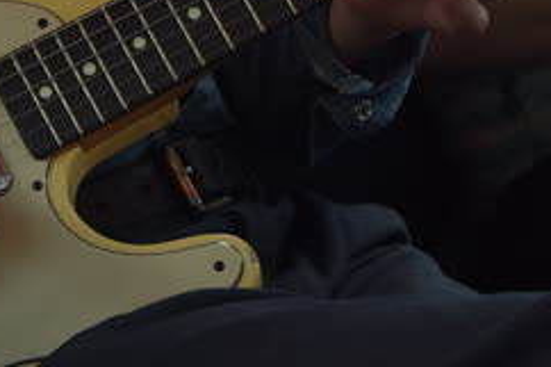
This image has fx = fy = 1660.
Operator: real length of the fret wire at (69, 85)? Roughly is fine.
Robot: 55 millimeters
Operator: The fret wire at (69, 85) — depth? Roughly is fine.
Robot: 868 millimeters
